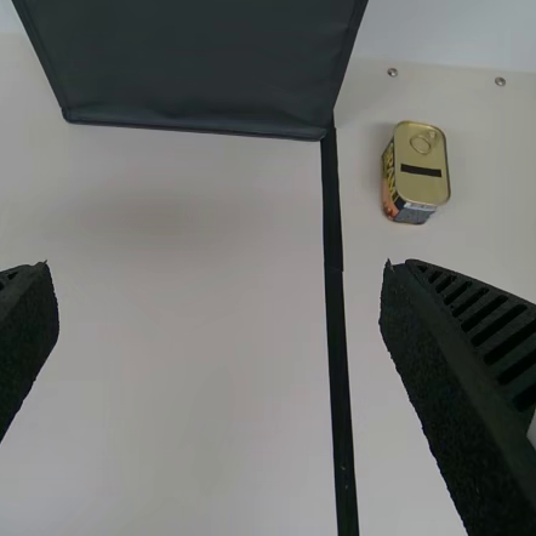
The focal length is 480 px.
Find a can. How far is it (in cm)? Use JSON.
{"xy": [415, 169], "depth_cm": 47.9}
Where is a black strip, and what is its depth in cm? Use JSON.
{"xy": [329, 148], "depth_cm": 54.0}
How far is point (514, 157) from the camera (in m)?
0.555
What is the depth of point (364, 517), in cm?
38.2
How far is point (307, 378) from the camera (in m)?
0.427
